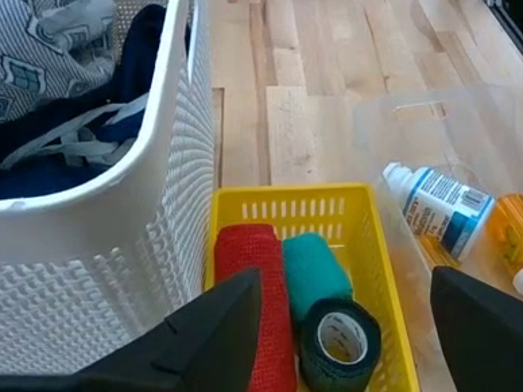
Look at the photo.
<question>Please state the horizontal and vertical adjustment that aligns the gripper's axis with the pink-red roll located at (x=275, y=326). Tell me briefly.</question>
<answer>Shift 31 mm to the left and 99 mm down.</answer>
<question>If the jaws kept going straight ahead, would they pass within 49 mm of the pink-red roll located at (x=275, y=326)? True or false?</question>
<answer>false</answer>
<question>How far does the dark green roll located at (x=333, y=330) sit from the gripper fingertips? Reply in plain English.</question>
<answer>Straight-line range from the fingertips to the dark green roll located at (x=333, y=330): 165 mm.</answer>
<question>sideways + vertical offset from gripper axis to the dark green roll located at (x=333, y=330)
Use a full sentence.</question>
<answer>Move the gripper 4 mm to the right and 105 mm down.</answer>
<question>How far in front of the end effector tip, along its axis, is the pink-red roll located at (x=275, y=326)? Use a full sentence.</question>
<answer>Along the gripper's pointing direction, the pink-red roll located at (x=275, y=326) lies ahead of the fingertips by 123 mm.</answer>
